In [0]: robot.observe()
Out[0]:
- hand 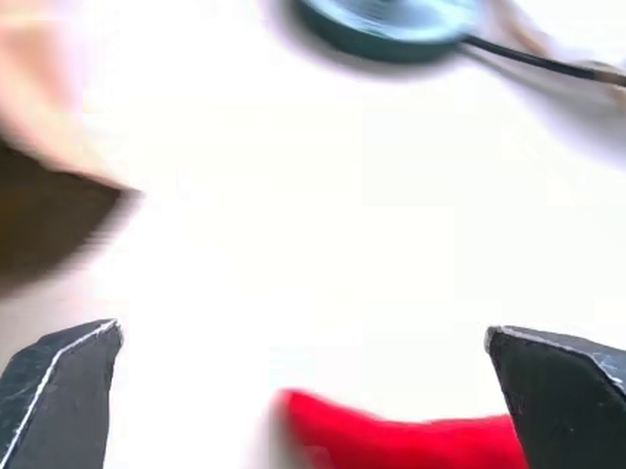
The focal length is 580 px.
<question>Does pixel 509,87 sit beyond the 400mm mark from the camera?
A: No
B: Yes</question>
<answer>A: No</answer>
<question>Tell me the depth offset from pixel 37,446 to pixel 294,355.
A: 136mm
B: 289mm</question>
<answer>A: 136mm</answer>
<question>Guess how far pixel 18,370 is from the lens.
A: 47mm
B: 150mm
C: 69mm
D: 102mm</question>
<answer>C: 69mm</answer>
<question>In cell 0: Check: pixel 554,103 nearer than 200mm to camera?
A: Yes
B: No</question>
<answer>B: No</answer>
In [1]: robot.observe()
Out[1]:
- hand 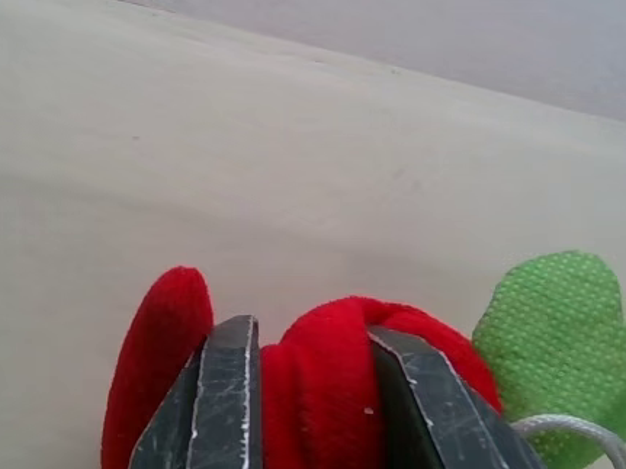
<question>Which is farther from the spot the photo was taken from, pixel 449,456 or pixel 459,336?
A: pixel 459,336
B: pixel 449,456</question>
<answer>A: pixel 459,336</answer>
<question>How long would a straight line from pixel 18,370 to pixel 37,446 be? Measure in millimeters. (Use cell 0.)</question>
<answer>13mm</answer>
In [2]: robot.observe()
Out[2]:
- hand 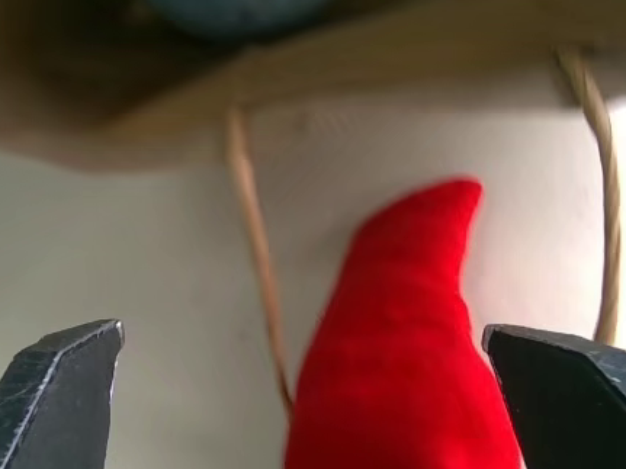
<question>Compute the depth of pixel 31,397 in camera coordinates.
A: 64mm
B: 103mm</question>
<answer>A: 64mm</answer>
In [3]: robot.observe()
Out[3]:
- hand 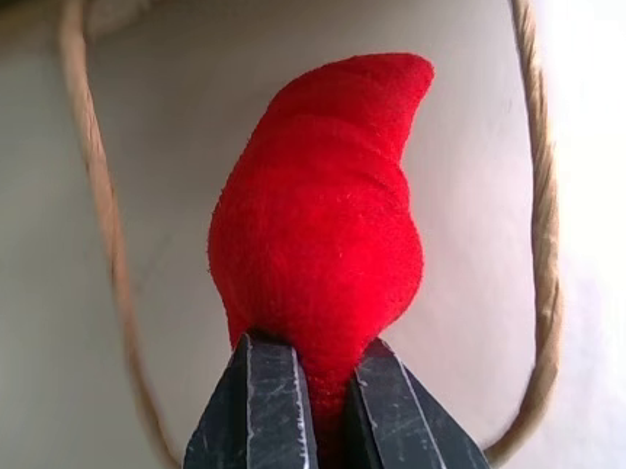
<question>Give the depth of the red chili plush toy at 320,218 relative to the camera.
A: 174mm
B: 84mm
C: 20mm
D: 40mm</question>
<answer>B: 84mm</answer>
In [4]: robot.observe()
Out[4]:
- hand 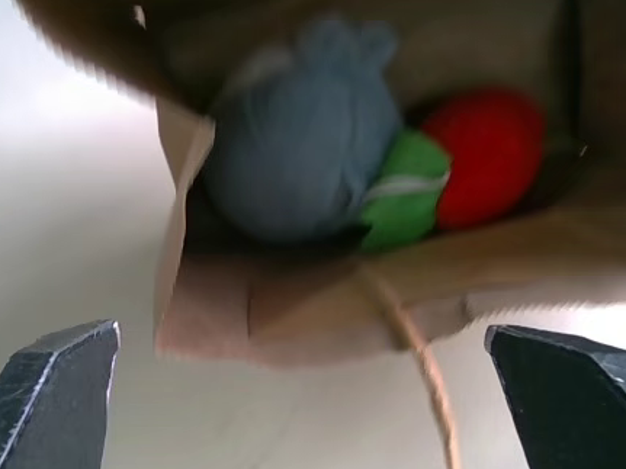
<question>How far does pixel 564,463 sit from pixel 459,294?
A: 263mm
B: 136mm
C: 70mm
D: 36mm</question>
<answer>C: 70mm</answer>
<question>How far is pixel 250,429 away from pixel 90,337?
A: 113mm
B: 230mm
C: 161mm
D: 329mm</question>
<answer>A: 113mm</answer>
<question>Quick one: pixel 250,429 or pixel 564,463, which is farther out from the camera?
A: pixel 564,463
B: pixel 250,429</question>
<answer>B: pixel 250,429</answer>
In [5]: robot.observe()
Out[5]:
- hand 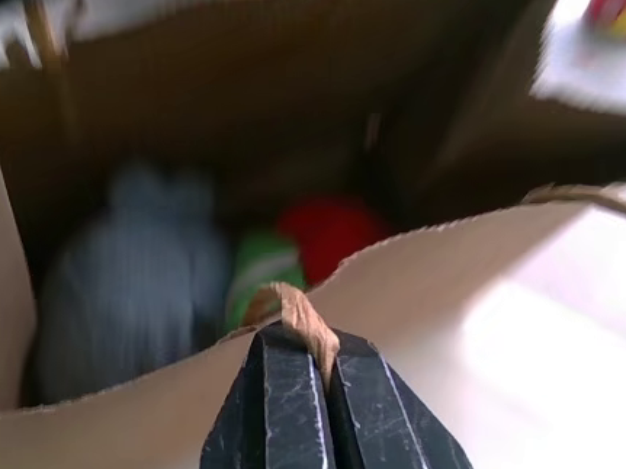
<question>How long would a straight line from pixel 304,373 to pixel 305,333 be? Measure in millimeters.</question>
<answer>9mm</answer>
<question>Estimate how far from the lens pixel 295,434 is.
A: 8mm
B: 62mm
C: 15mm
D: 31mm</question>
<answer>B: 62mm</answer>
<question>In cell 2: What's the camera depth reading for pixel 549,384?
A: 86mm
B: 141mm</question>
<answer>A: 86mm</answer>
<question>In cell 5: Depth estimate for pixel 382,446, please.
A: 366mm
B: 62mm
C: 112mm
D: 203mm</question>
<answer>B: 62mm</answer>
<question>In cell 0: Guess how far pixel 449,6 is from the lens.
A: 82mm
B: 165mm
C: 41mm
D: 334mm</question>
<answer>D: 334mm</answer>
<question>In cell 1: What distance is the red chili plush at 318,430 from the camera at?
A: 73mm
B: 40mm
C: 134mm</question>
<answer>A: 73mm</answer>
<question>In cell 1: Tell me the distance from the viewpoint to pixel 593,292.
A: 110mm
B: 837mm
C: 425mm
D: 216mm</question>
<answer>A: 110mm</answer>
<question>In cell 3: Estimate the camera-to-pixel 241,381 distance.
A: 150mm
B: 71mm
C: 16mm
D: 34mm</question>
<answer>B: 71mm</answer>
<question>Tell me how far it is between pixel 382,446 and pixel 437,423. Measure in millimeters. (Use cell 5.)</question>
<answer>9mm</answer>
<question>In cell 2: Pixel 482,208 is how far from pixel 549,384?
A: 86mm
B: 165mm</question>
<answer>A: 86mm</answer>
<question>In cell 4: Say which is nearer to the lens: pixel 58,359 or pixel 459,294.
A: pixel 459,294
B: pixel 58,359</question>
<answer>B: pixel 58,359</answer>
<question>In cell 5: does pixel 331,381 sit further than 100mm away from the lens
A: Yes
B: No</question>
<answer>B: No</answer>
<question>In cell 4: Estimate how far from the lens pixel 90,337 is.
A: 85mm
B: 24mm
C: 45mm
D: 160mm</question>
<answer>A: 85mm</answer>
